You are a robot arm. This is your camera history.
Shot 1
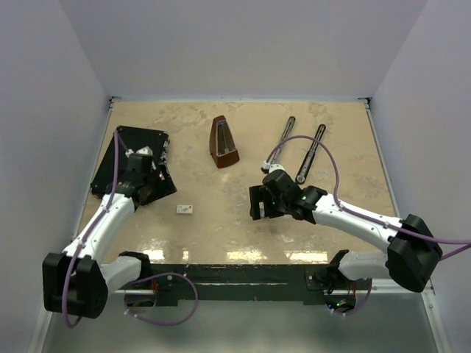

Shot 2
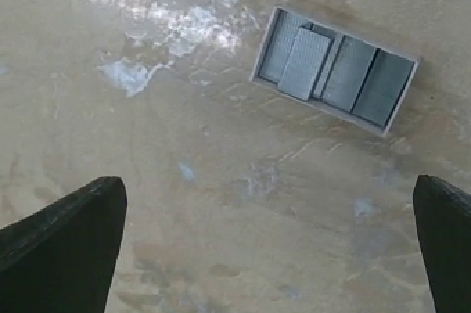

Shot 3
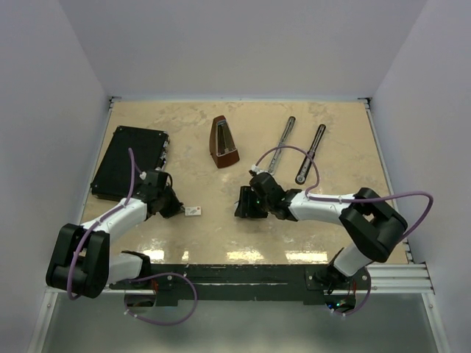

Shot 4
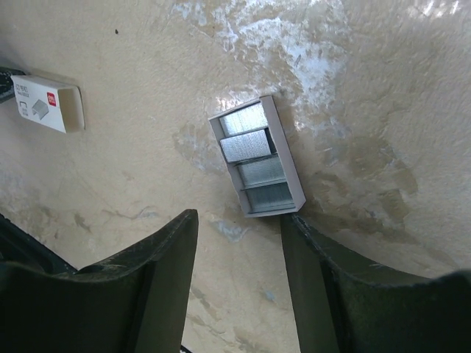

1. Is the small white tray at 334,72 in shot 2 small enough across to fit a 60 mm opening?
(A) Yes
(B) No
A
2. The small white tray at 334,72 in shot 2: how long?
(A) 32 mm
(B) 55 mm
B
